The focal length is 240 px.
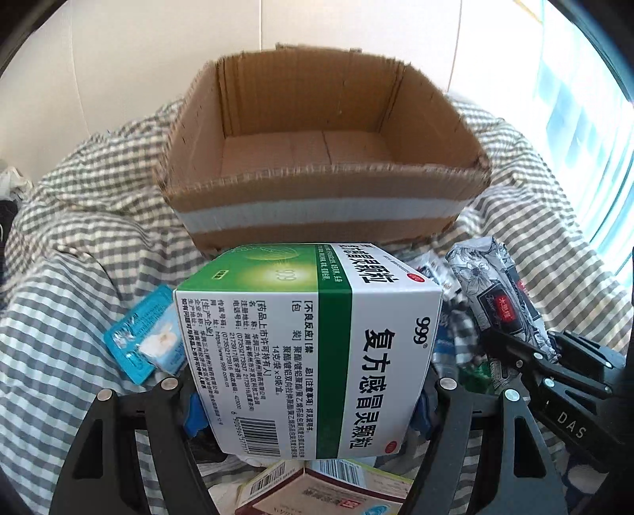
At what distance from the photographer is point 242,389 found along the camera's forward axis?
0.072 meters

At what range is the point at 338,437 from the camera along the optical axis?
77 millimetres

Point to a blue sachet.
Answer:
[138, 340]

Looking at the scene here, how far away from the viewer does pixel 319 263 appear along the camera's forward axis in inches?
3.83

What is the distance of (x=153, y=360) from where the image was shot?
5.79 inches

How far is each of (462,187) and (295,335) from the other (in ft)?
0.610

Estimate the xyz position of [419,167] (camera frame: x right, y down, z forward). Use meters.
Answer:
(0.078, -0.073, 0.148)

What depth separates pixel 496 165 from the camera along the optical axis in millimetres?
330

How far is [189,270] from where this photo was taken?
0.854 ft

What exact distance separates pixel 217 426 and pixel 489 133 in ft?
1.825

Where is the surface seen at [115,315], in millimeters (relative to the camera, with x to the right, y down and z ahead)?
(-210, 48, 201)

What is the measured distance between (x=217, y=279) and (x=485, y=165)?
0.235 metres

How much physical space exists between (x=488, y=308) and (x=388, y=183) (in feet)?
0.360

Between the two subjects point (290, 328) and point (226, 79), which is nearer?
point (290, 328)

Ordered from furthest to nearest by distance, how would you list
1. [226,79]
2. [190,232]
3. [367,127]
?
[367,127]
[226,79]
[190,232]

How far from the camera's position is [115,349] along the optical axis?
0.173 m

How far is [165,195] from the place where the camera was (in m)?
0.134

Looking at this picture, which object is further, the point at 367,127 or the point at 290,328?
the point at 367,127
